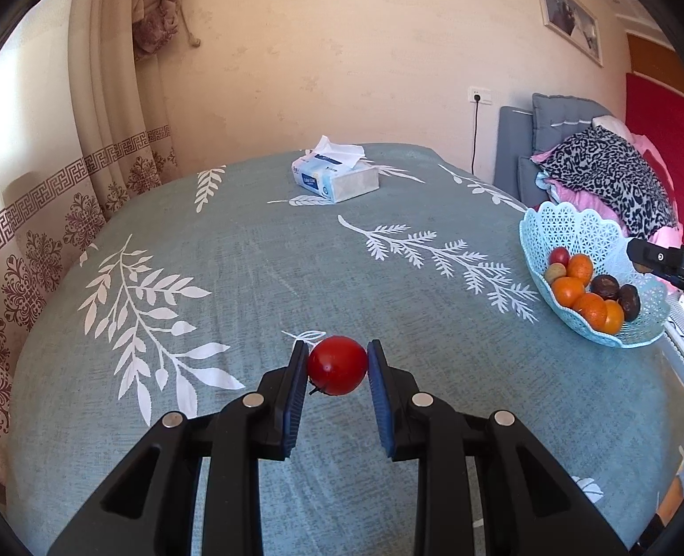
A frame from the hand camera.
**Between point (444, 62) and point (224, 64), which is at greater depth?**
Point (444, 62).

**Point (153, 104) to point (548, 305), how far?**
51.0 inches.

**depth of point (548, 305)**
8.1 inches.

